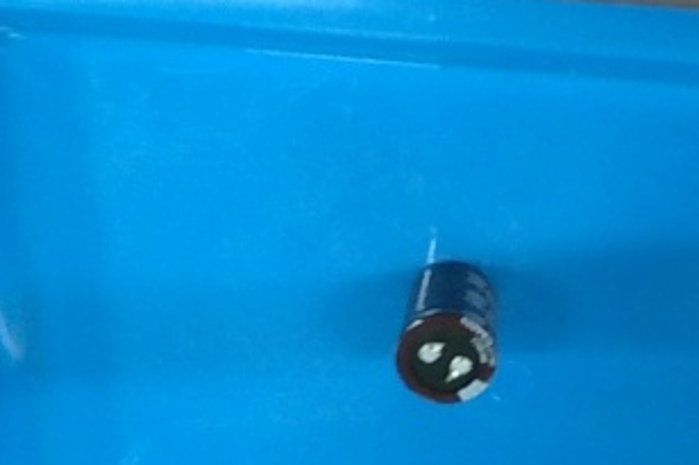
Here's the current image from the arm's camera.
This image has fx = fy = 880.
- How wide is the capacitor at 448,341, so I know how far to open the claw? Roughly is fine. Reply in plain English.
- The real-world width of the capacitor at 448,341 is close to 3 cm.
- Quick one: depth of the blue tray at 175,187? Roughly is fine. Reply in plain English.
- The blue tray at 175,187 appears at a camera distance of 29 cm.
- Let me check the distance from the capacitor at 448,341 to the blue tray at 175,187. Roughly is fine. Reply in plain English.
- The capacitor at 448,341 and the blue tray at 175,187 sit about 11 cm from each other.
